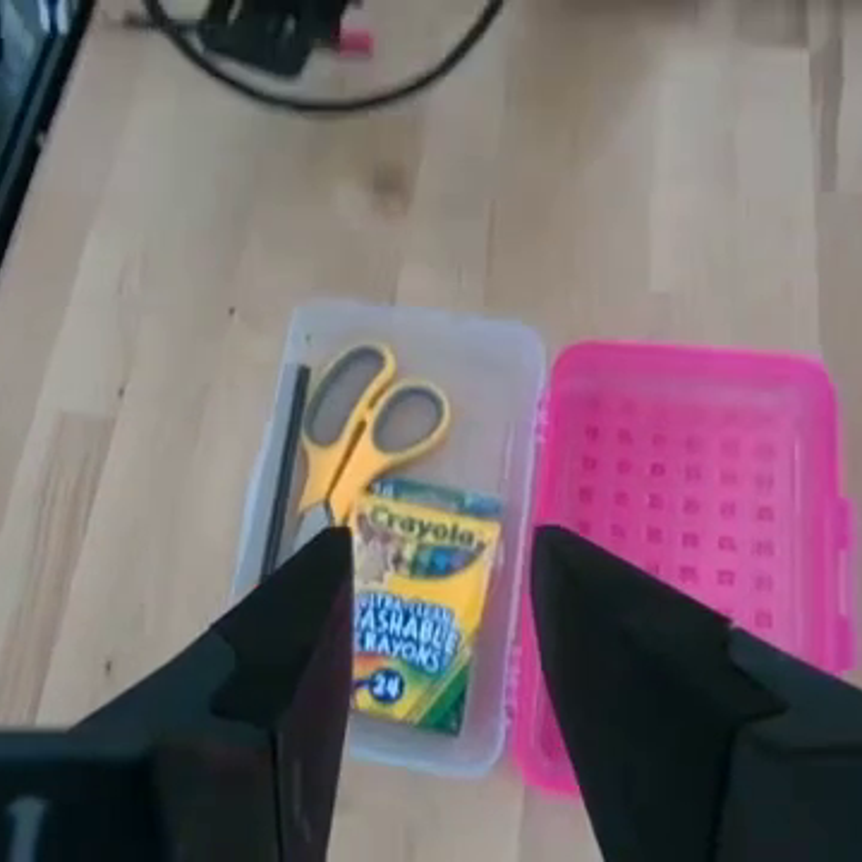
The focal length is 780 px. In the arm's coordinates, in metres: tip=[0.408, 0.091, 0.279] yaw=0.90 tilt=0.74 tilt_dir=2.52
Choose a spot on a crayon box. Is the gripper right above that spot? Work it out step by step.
Crayon box: pixel (417, 609)
Going straight down, the gripper lands at: (418, 681)
Gap right in the image ≈ -0.001 m
Gap up in the image ≈ 0.031 m
Image right, in the arm's axes = (cos(yaw), sin(yaw)) = (cos(0.90), sin(0.90)) = (0.622, 0.783)
Image up, in the arm's axes = (-sin(yaw), cos(yaw)) = (-0.783, 0.622)
Move = gap right · image right + gap up · image up = -0.001 · (0.622, 0.783) + 0.031 · (-0.783, 0.622) = (-0.025, 0.018) m
Goal = tip + move = (0.408, 0.091) + (-0.025, 0.018) = (0.383, 0.109) m
Length of the move = √((-0.025)² + 0.018²) = 0.031 m
Lined up (within 0.02 m)? 0.031 ≥ 0.02, so no
